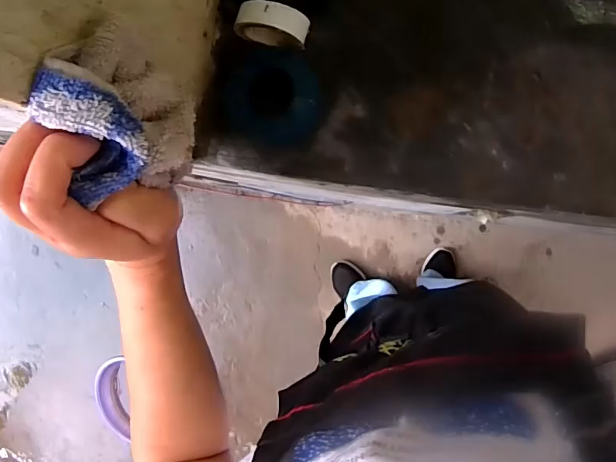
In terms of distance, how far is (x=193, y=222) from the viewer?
5.505 feet

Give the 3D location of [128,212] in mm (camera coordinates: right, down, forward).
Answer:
(-83, -6, 209)

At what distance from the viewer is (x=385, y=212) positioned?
142.8 centimetres

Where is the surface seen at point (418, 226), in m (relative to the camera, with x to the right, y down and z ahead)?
(0.334, -0.011, 1.426)

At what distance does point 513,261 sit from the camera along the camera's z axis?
1379 millimetres

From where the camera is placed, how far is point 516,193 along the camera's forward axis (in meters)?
0.316

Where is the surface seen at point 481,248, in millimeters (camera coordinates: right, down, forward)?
(515, 61, 1363)

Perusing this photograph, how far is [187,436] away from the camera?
321mm

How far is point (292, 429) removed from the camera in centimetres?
30.0

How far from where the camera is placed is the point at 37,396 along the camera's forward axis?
1.875 m

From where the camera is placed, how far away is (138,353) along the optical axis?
30.7 cm

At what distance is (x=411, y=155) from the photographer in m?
0.330
